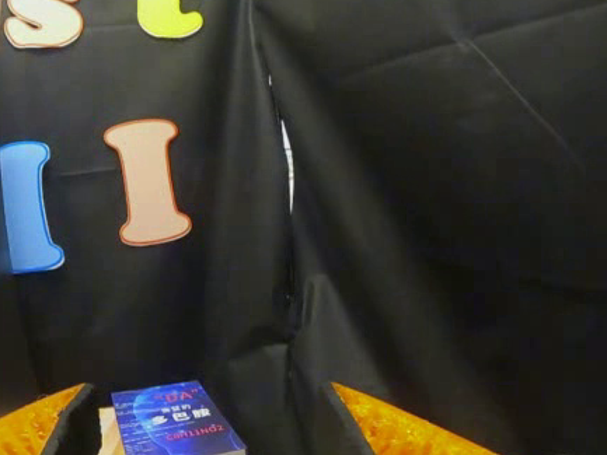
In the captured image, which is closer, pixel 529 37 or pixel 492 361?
pixel 529 37

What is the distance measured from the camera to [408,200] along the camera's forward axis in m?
0.76

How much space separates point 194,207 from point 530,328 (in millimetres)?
772

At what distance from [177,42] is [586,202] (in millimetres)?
954

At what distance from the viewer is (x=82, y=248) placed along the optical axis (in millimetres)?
911

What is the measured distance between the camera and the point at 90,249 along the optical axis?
921mm

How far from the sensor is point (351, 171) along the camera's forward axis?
88.9 cm

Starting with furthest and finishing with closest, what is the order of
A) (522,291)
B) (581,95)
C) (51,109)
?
(51,109) > (522,291) > (581,95)

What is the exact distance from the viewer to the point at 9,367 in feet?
1.73

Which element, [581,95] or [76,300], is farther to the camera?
[76,300]

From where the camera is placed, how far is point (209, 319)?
1091 millimetres

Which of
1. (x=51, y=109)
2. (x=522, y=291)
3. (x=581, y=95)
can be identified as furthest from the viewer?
(x=51, y=109)

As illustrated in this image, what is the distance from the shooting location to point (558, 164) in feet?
1.61

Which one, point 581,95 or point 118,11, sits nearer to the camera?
point 581,95

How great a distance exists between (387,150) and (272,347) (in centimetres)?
64.1

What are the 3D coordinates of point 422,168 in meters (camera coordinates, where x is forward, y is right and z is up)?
(0.703, 0.194, 0.103)

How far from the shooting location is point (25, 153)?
81.4cm

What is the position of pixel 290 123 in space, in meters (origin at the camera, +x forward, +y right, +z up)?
(1.004, -0.024, 0.267)

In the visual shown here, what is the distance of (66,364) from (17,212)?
0.43m

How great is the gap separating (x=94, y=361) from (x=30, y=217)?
420 millimetres

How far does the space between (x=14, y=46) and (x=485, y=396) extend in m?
1.26

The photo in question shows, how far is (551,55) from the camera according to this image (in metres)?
0.45

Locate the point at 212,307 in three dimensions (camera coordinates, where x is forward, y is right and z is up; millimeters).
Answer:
(1089, -221, -228)
